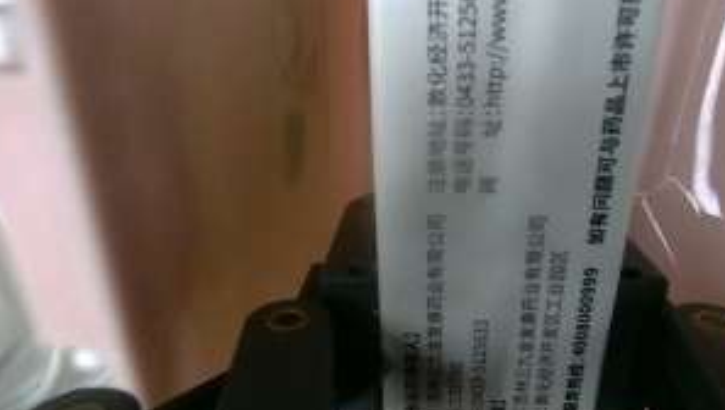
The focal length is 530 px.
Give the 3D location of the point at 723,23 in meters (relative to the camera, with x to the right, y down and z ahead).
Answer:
(0.105, -0.053, 0.145)

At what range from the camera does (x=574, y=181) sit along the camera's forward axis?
0.06 metres

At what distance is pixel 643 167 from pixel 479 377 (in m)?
0.13

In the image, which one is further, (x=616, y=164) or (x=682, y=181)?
(x=682, y=181)

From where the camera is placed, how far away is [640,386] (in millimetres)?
76

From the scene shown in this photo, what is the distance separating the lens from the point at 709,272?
0.585ft

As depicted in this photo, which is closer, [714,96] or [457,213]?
[457,213]

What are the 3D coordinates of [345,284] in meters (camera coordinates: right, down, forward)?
(-0.002, 0.011, 0.077)

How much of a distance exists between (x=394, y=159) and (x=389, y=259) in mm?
14

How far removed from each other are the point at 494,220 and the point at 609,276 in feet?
0.06

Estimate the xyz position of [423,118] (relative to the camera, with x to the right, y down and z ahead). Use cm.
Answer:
(0.7, -1.0, 6.0)

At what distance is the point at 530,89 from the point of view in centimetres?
5.7

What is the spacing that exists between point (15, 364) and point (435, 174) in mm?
265

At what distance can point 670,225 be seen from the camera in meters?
0.17

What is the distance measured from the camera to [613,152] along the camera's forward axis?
0.06 meters

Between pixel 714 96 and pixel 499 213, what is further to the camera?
pixel 714 96

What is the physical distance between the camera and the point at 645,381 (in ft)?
0.25

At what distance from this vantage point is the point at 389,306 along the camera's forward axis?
0.233 ft

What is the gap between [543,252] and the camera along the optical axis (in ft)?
0.21

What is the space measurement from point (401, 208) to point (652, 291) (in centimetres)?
3.9

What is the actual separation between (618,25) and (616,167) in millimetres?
16
